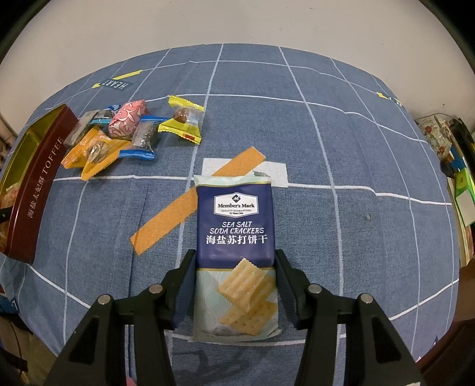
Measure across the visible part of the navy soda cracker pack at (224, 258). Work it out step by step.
Real span ~ 4.8 cm
Endpoints: (196, 259), (274, 258)
Span in pixels = sqrt((274 - 196)**2 + (259 - 258)**2) = 78 px
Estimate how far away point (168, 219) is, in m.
0.135
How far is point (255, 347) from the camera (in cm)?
9.8
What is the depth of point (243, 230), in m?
0.115
